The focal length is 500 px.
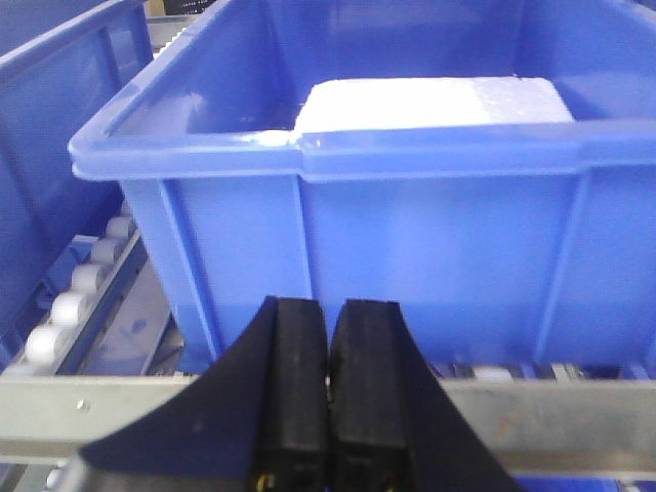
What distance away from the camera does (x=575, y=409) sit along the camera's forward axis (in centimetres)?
29.7

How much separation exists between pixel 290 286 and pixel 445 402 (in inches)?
8.43

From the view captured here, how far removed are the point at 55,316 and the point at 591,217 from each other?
37.0cm

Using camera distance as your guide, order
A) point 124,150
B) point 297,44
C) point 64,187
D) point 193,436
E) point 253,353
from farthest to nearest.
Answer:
point 297,44
point 64,187
point 124,150
point 253,353
point 193,436

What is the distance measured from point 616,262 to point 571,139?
0.094m

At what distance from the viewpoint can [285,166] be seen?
23.1 cm

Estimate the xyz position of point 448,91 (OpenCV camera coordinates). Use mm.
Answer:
(131, -131, 503)

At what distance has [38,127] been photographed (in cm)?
41.2

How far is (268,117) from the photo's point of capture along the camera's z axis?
0.630 metres

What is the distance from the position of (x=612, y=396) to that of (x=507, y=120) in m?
0.240

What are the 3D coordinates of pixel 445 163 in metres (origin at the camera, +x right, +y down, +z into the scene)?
(0.056, -0.026, 0.220)

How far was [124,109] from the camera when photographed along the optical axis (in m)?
0.277

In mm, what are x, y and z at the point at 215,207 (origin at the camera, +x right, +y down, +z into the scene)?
(-52, -9, 265)

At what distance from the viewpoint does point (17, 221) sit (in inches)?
15.14

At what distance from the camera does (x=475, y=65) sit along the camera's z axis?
646 mm

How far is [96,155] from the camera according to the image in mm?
237

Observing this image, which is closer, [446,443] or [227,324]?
[446,443]

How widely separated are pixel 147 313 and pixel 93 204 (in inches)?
6.71

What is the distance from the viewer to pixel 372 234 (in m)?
0.268

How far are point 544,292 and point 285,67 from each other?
0.481 m

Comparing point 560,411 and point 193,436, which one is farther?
point 560,411

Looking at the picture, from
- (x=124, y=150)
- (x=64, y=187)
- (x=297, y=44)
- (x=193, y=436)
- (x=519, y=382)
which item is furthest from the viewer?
(x=297, y=44)

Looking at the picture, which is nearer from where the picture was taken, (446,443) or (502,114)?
(446,443)
